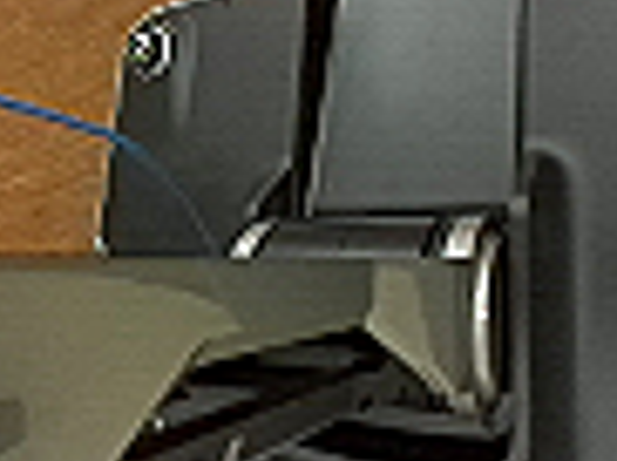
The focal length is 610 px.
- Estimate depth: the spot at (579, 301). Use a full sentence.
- The spot at (579, 301) lies at roughly 37.7 cm from the camera.
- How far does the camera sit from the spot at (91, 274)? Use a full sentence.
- Along the camera's viewing axis, the spot at (91, 274) is 16.0 cm out.
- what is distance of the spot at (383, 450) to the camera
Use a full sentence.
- The spot at (383, 450) appears at a camera distance of 41.8 cm.
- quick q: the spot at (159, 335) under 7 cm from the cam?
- no
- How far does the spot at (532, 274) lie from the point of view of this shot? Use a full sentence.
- The spot at (532, 274) is at a depth of 38.6 cm.
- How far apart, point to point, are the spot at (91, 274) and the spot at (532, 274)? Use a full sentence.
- The actual distance between the spot at (91, 274) and the spot at (532, 274) is close to 30.1 cm.
